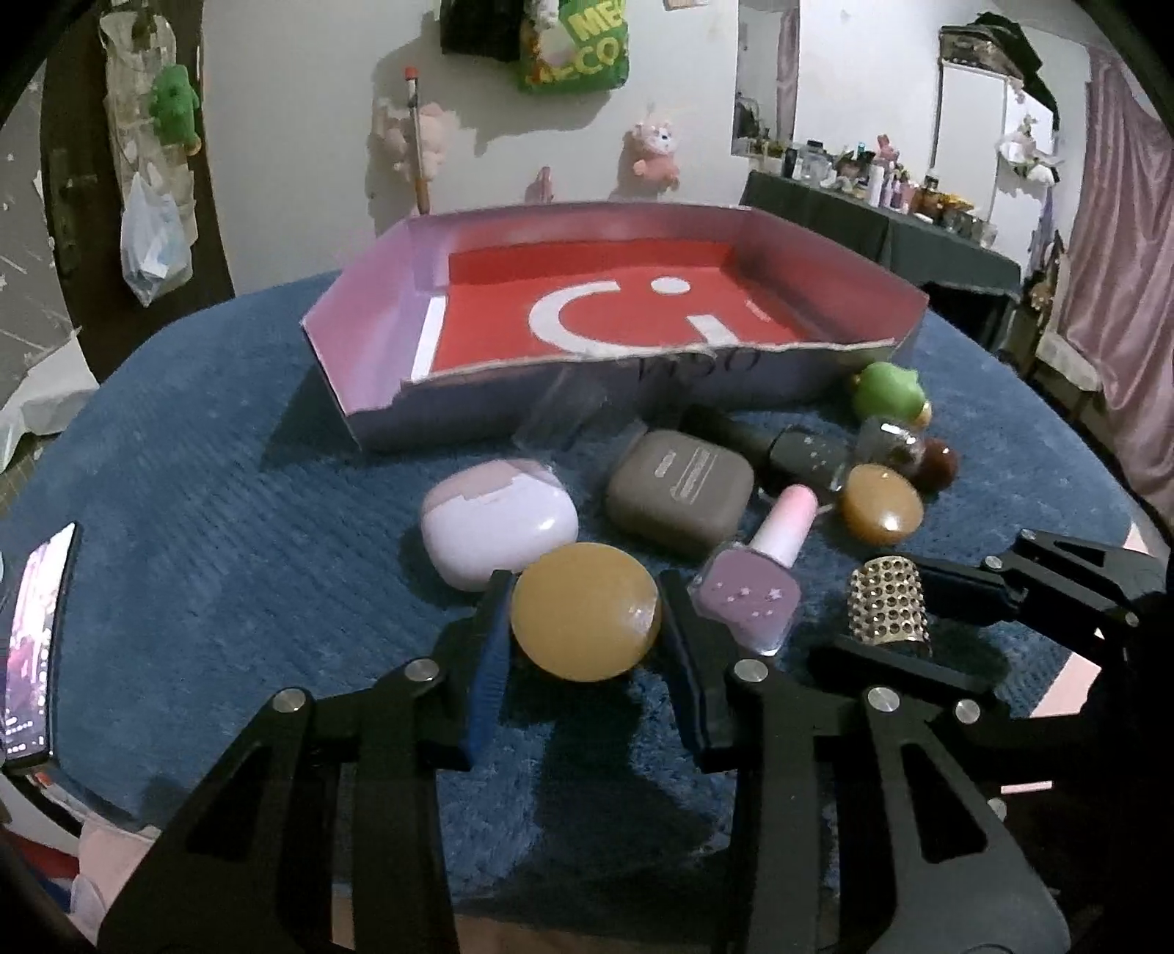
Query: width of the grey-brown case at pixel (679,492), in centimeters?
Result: approx. 4.9 centimeters
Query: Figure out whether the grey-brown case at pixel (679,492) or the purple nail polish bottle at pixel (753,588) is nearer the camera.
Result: the purple nail polish bottle
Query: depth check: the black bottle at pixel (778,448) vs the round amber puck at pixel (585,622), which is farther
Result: the black bottle
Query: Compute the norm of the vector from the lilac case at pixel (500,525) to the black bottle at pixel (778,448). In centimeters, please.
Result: approx. 11.3 centimeters
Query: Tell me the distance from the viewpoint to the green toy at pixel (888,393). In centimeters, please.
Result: approx. 19.0 centimeters
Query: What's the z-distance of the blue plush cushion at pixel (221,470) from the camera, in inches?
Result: approx. 7.3 inches
